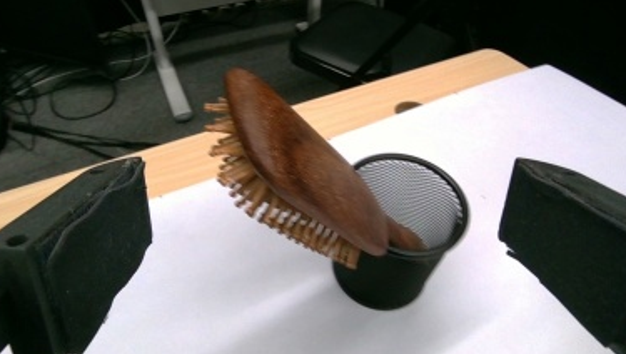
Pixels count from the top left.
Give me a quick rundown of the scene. A wooden hairbrush leans in a black mesh cup on a white-covered table, with its head sticking out over the rim. Two dark gripper jaws frame the view on the left and right. Behind the table there's a dark floor with loose cables, a table leg and a black chair.
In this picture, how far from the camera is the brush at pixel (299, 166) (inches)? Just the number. 5.7
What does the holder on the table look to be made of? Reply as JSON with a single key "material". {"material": "metal mesh"}
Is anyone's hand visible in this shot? No, no hand visible.
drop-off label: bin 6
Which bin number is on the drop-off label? Bin 6
